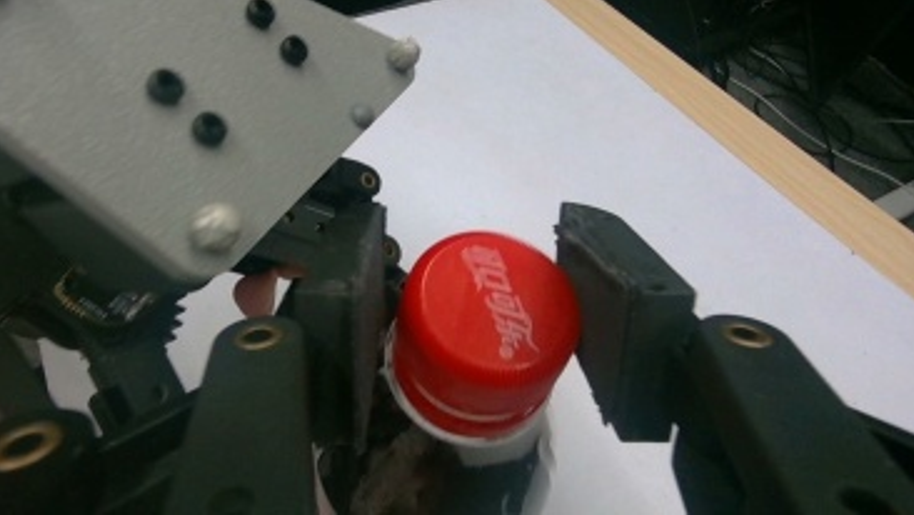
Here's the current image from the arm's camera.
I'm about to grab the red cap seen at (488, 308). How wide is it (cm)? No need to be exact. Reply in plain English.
In reality, the red cap seen at (488, 308) is 3 cm wide.
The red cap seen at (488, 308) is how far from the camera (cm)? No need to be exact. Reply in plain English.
From where the picture was taken, the red cap seen at (488, 308) is about 10 cm away.
